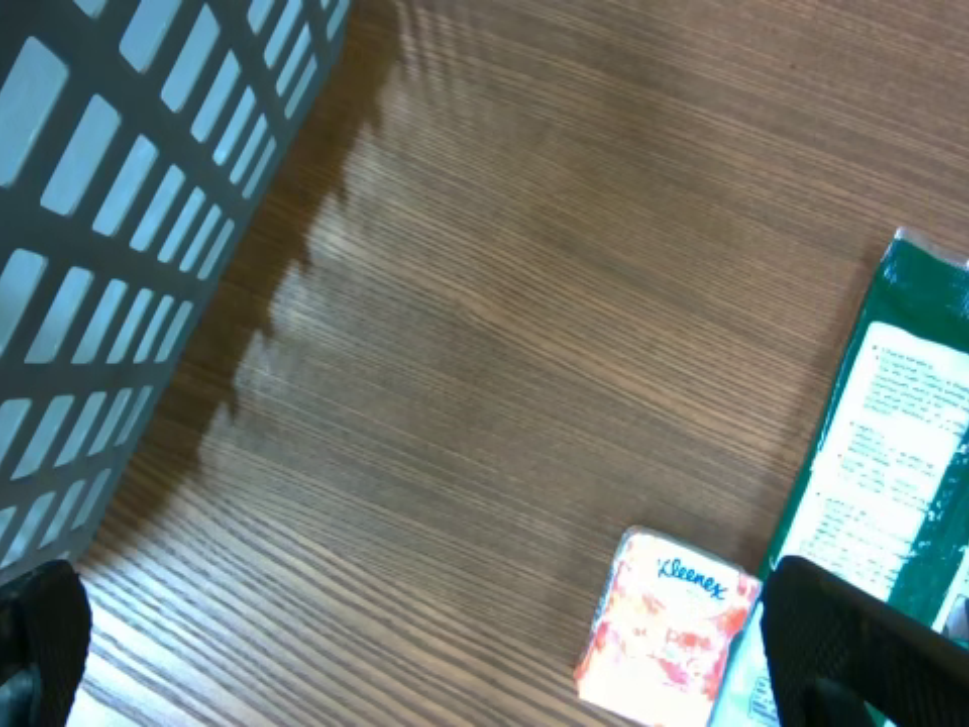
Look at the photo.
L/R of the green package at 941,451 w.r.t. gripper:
right
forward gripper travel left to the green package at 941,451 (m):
0.162
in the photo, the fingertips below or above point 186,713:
above
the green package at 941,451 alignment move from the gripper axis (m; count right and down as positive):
[0.218, 0.083]
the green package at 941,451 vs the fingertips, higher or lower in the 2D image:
higher
